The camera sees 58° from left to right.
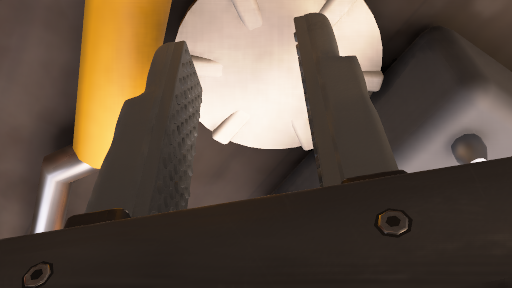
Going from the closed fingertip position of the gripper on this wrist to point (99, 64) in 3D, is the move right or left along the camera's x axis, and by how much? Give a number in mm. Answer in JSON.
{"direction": "left", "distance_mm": 50}

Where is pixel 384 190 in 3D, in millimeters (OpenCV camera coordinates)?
(18, 7, 64)

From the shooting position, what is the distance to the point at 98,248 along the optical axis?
0.068 meters

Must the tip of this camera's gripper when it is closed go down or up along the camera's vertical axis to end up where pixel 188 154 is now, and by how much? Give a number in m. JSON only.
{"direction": "down", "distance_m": 0.032}

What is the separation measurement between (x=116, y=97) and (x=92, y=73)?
0.038 ft

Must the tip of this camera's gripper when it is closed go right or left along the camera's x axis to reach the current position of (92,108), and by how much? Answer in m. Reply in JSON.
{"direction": "left", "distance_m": 0.057}

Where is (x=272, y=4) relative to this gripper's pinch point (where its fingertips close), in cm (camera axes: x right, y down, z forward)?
(0.9, -1.9, 0.7)

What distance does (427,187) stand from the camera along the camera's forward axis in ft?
0.207

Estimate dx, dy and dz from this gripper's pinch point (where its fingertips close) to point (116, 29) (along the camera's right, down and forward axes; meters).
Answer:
(-0.042, -0.008, -0.002)

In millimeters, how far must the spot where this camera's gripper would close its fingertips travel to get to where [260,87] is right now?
24

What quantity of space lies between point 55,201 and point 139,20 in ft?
0.332

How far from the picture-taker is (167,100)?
12.0cm

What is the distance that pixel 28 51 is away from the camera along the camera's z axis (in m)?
0.183

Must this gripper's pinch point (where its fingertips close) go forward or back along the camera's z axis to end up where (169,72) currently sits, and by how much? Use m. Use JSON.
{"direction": "back", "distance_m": 0.019}

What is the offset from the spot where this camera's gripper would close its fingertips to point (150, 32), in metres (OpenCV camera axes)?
(-0.032, -0.008, 0.003)

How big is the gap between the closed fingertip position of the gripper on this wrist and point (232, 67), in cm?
2.1

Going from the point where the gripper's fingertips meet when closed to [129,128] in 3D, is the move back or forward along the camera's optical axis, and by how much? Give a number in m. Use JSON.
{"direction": "back", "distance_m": 0.037}

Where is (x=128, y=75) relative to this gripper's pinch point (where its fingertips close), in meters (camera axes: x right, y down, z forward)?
(-0.041, 0.005, 0.010)

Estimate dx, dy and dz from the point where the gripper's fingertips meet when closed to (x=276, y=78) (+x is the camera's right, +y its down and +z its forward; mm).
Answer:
(11, 5, 20)
